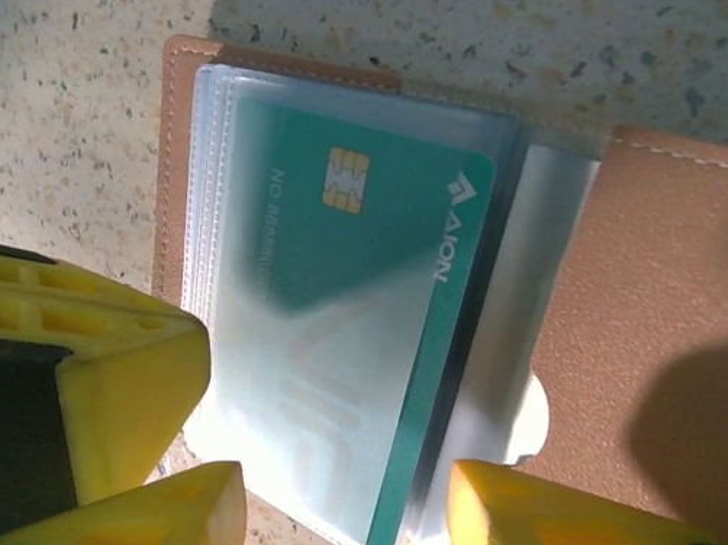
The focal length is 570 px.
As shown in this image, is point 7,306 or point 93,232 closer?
point 7,306

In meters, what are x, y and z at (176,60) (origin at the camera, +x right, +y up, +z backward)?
(-0.045, 0.051, -0.133)

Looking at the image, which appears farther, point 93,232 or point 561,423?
point 93,232

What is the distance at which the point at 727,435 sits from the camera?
0.085 m

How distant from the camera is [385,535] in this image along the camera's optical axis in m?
0.120

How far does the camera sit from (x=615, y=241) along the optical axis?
0.286 feet

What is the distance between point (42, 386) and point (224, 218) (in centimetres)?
5.4

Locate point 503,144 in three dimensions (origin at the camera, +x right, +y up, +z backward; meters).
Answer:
(0.023, 0.021, -0.096)

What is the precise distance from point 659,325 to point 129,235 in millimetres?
132

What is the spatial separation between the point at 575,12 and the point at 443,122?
0.029 metres

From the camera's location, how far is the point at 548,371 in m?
0.098

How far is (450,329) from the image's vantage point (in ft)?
0.335

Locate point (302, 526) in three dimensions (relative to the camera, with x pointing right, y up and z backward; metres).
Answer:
(-0.017, -0.070, -0.154)

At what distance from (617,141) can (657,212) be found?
0.012 metres

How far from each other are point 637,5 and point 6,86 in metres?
0.168

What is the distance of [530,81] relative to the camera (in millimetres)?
102

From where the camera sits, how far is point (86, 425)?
0.084 metres

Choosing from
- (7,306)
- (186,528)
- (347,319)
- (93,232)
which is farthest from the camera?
(93,232)

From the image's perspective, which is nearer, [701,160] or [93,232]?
[701,160]

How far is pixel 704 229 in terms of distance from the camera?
0.265ft

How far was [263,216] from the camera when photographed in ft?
0.379

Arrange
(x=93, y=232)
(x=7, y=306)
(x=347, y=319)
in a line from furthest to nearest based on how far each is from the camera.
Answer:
(x=93, y=232) → (x=347, y=319) → (x=7, y=306)
